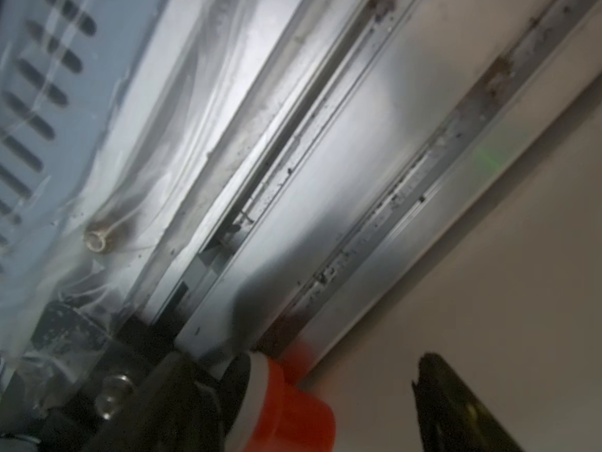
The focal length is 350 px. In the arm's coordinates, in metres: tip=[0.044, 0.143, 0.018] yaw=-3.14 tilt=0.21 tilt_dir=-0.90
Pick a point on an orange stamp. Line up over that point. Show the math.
Orange stamp: at (288, 426)
Spot straight below the gripper: (311, 332)
Error right in the picture: about -0.004 m
Error up in the picture: about -0.015 m
Picture right, in the arm's axes = (cos(yaw), sin(yaw)) = (cos(-3.14), sin(-3.14)) = (-1.000, -0.002)
Picture up, in the arm's axes = (-sin(yaw), cos(yaw)) = (0.002, -1.000)
Move = error right * picture right + error up * picture up = -0.004 * (-1.000, -0.002) + (-0.015) * (0.002, -1.000) = (0.004, 0.015) m
Goal = tip + move = (0.044, 0.143) + (0.004, 0.015) = (0.048, 0.158) m
Distance to move = sqrt(0.004^2 + 0.015^2) = 0.016 m
Lined up before the move (within 0.02 m)? 0.016 < 0.02, so yes
